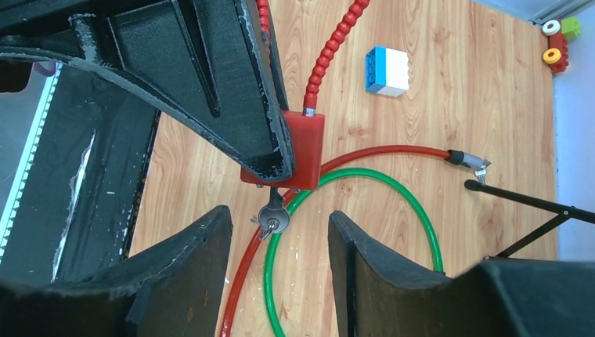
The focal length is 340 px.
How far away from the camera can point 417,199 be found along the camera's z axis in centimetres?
53.6

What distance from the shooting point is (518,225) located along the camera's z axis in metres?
0.591

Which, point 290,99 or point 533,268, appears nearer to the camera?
point 533,268

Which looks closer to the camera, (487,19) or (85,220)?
(85,220)

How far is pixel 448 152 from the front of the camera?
55.8 centimetres

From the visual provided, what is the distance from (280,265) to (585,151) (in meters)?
0.599

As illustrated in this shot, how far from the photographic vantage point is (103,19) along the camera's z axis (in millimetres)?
121

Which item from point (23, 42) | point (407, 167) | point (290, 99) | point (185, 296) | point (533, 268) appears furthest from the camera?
point (407, 167)

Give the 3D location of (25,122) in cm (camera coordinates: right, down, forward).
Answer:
(-31.9, -5.4, 38.5)

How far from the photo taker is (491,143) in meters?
0.605

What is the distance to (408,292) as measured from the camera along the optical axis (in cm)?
4.9

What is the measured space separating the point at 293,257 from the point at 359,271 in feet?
1.274

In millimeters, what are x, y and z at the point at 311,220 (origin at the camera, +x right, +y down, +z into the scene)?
(20, 74, 474)

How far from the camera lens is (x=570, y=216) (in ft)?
1.375

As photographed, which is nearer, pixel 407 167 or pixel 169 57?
pixel 169 57

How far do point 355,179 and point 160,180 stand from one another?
0.901 ft

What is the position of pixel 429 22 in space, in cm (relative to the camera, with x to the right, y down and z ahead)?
(23.8, -26.3, 61.1)

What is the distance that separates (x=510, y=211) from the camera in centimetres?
59.0

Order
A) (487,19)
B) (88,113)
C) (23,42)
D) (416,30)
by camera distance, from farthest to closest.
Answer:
1. (487,19)
2. (416,30)
3. (88,113)
4. (23,42)

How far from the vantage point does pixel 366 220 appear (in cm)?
50.1

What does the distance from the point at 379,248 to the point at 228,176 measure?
37.1 cm

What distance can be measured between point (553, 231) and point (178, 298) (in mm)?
735

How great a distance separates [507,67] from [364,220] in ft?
1.436
